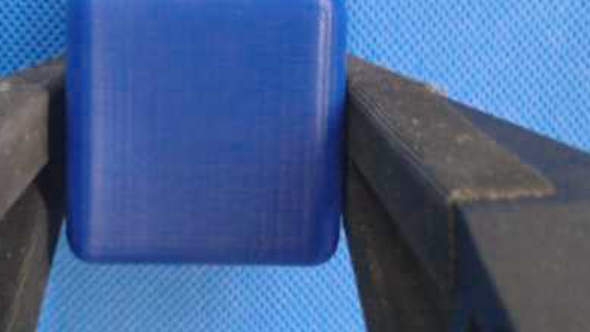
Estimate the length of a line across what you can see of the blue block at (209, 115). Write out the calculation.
True size ≈ 3.7 cm
Edge pixels: (67, 113), (343, 117)
Size in the image = sqrt((343 - 67)^2 + (117 - 113)^2) = 276 px
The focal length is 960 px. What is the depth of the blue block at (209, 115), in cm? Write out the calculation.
Distance from the camera = focal length * true size / size in the image = 960 * 3.7 / 276 = 12.9 cm
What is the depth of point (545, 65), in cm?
17.4
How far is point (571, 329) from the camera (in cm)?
7.4
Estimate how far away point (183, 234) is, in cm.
13.0
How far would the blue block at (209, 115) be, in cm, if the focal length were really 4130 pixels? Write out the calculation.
Distance from the camera = focal length * true size / size in the image = 4130 * 3.7 / 276 = 55.4 cm
